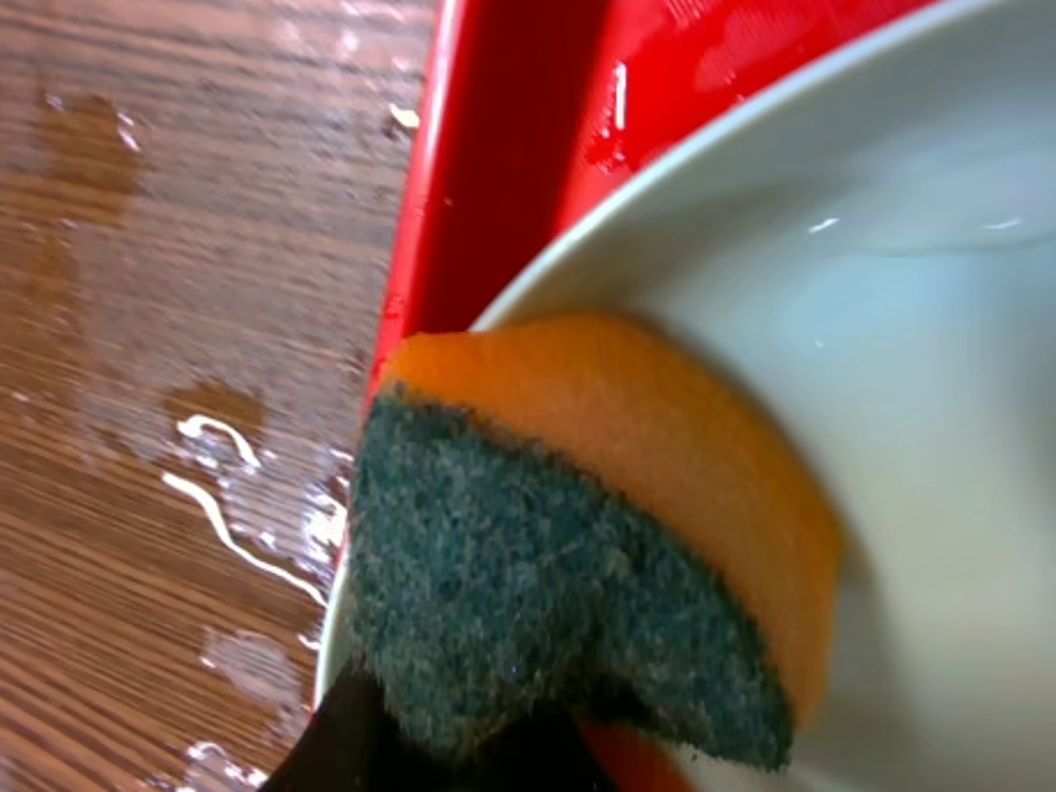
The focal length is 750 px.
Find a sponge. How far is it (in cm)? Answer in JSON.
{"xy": [597, 537], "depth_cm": 7.2}
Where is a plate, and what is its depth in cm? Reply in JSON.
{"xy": [898, 240], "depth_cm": 8.1}
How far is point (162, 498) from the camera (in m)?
0.13
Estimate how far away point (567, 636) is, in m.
0.07
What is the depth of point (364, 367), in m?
0.11
